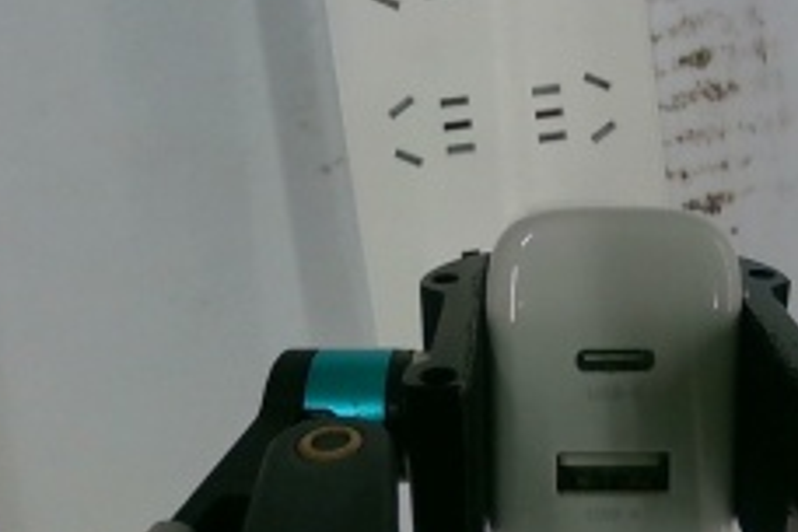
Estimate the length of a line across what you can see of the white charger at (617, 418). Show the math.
Physical size ≈ 2.9 cm
Edge pixels: (495, 418), (729, 418)
Size in pixels = 729 - 495 = 234 px
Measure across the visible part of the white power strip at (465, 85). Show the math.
Physical size ≈ 8.4 cm
Edge pixels: (341, 102), (649, 60)
Size in pixels = sqrt((649 - 341)^2 + (102 - 60)^2) = 311 px
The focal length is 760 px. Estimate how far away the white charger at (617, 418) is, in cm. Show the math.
Distance from the camera = focal length * physical size / size in pixels = 760 * 2.9 / 234 = 9.4 cm
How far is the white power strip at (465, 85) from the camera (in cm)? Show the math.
Distance from the camera = focal length * physical size / size in pixels = 760 * 8.4 / 311 = 20.5 cm
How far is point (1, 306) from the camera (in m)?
0.23
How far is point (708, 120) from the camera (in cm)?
23.8
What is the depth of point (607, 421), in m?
0.09
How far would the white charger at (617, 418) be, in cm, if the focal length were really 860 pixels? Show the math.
Distance from the camera = focal length * physical size / size in pixels = 860 * 2.9 / 234 = 10.7 cm
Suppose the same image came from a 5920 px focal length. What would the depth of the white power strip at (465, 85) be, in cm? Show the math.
Distance from the camera = focal length * physical size / size in pixels = 5920 * 8.4 / 311 = 159.9 cm
